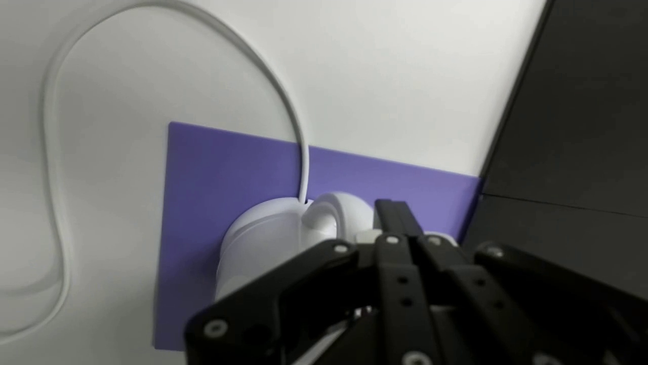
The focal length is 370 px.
Query: From the camera's point of view, is point (440, 313) or point (473, 21) farther away?
Result: Point (473, 21)
Query: How far away from the viewer does point (283, 112) sit?
Result: 32 cm
Query: Tell me how far it is between point (455, 18) and point (440, 313).
Result: 28 cm
Query: how far away is point (283, 112) from point (254, 32)
Result: 7 cm
Query: Does point (535, 30) fall at a range of less than 20 cm from the camera? Answer yes or no.
Result: No
Query: Looking at this photo, what's the depth of point (455, 18)?
Result: 30 cm
Query: What's the camera's distance to point (538, 61)?
Result: 32 cm
